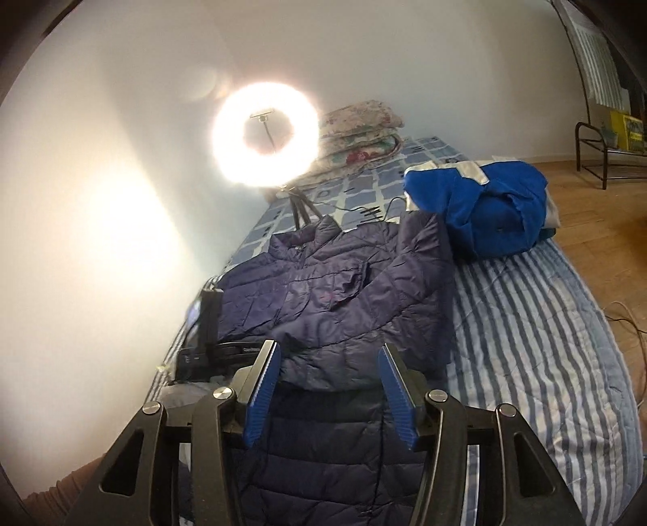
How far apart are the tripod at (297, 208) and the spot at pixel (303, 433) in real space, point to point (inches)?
about 23.1 in

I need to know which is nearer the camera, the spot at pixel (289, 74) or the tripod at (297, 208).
the tripod at (297, 208)

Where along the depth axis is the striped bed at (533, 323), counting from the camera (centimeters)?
about 26.2 cm

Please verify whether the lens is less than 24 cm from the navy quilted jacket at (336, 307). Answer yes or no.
no

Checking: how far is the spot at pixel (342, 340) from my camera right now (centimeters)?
about 36.0 cm

